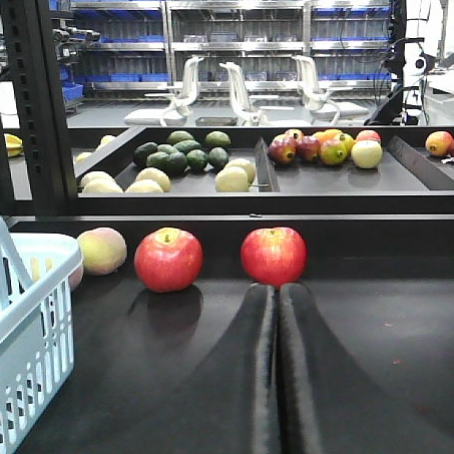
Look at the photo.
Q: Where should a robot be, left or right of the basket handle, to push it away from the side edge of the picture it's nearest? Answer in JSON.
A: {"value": "left"}
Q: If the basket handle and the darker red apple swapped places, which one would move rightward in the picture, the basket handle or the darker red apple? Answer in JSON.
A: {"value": "the basket handle"}
